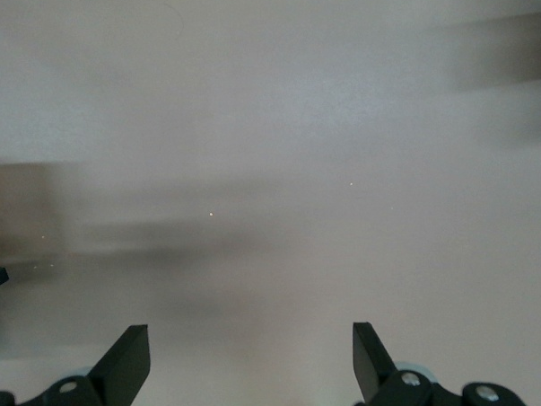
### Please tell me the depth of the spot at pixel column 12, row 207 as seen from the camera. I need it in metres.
Estimated at 0.62 m.

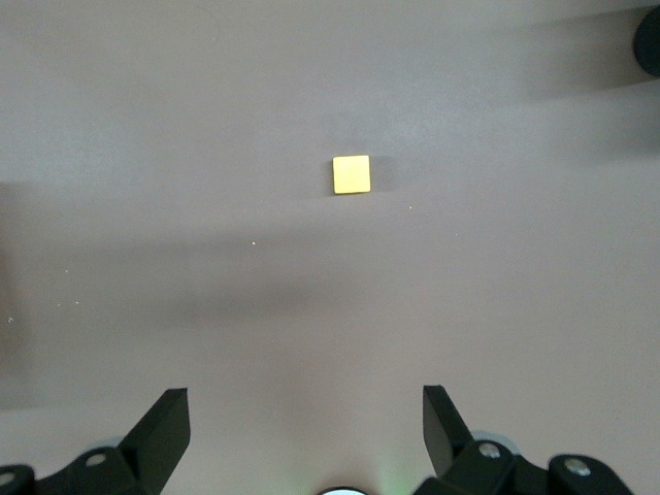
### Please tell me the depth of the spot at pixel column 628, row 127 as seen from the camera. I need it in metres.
Estimated at 0.56 m.

